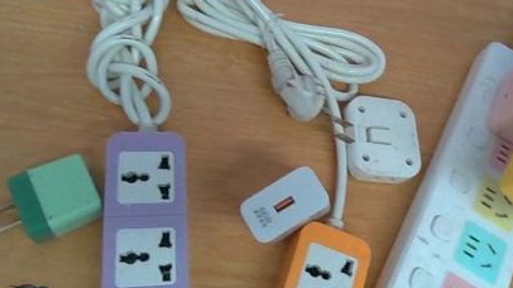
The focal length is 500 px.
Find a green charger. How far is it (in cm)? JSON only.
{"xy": [54, 196], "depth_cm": 29.3}
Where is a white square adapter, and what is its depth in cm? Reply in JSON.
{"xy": [293, 201], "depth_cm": 29.6}
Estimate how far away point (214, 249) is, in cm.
32.9
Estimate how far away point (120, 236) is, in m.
0.289
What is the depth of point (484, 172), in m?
0.368
